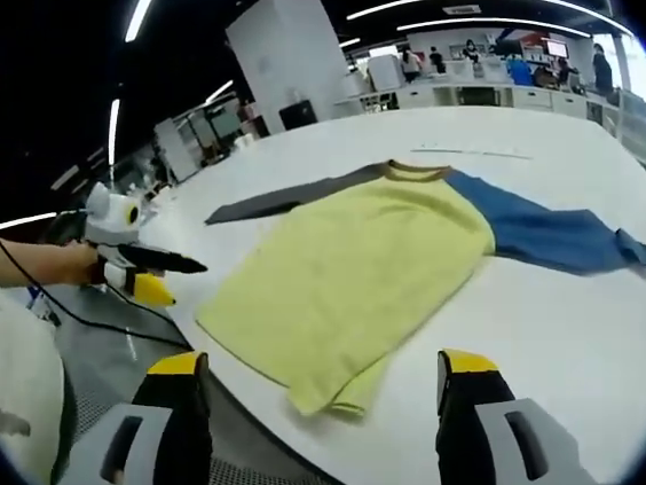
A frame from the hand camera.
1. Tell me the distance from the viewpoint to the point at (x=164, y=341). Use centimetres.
26.2 cm
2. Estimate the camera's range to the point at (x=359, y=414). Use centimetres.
14.7 cm
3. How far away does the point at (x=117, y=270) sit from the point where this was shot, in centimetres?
18.8 cm
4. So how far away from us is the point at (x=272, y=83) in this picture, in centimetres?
269.0 cm
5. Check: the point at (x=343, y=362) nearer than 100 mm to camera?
nope
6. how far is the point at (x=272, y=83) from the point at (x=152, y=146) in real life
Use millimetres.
4835 mm
